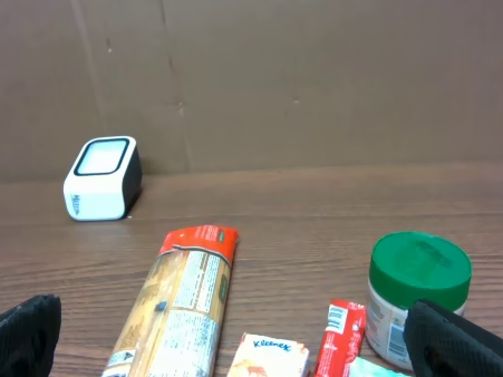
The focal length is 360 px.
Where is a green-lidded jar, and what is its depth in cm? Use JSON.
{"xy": [419, 268], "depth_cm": 25.0}
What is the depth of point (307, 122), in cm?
59.5
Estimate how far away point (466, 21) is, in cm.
50.7
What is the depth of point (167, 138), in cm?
63.8
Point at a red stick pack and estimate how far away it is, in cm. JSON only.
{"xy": [340, 350], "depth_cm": 28.1}
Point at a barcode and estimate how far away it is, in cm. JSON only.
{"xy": [338, 312], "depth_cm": 31.4}
